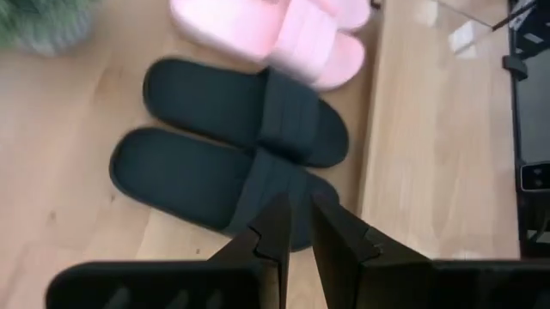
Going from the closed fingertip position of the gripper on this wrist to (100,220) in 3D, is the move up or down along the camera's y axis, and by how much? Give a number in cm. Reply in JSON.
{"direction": "down", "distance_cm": 4.2}

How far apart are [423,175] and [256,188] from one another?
0.218m

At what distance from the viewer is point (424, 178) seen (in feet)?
1.129

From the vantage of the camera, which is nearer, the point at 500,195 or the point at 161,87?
the point at 161,87

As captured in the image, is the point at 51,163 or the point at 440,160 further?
the point at 440,160

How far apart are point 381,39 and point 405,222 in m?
0.241

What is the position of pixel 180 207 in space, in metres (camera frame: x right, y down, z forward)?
(-0.094, 0.048, 0.269)

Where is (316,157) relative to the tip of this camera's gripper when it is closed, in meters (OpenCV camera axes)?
(0.036, -0.019, 0.214)

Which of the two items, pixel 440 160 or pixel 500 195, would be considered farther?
pixel 500 195

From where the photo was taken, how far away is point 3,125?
0.263m

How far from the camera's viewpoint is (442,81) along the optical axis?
390 mm

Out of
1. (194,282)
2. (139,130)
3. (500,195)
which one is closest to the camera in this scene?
(194,282)

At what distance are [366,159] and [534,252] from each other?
0.335 m

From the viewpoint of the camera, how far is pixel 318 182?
31.0 centimetres

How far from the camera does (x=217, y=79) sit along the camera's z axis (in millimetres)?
310

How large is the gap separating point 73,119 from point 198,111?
0.414ft

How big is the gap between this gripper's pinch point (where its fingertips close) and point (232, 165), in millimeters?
192

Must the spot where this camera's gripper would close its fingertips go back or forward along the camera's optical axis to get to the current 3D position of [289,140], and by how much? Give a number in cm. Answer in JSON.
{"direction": "forward", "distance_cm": 18.0}

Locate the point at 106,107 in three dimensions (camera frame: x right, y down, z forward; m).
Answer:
(-0.182, -0.053, 0.295)

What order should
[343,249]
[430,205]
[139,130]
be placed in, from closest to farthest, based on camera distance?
[343,249], [139,130], [430,205]

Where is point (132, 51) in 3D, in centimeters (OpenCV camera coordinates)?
(-16.6, -12.2, 31.6)

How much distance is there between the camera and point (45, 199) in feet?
0.854

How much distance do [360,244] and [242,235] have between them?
0.028 metres

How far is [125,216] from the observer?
0.910ft

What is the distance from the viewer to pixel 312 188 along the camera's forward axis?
30.2 cm

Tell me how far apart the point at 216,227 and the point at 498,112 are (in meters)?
0.508

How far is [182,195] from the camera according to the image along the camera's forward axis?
272mm
